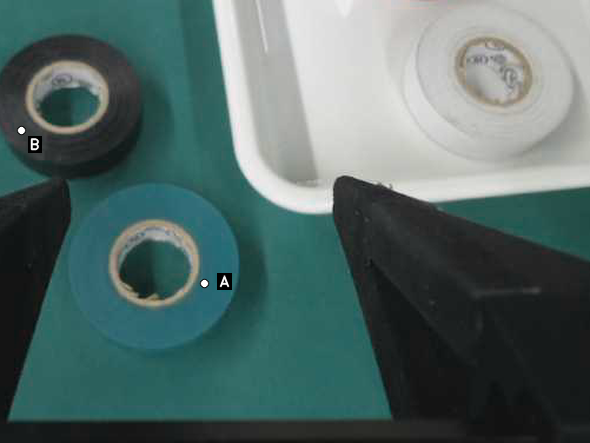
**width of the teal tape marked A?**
2.8 inches

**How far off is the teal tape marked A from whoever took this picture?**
12.4 inches

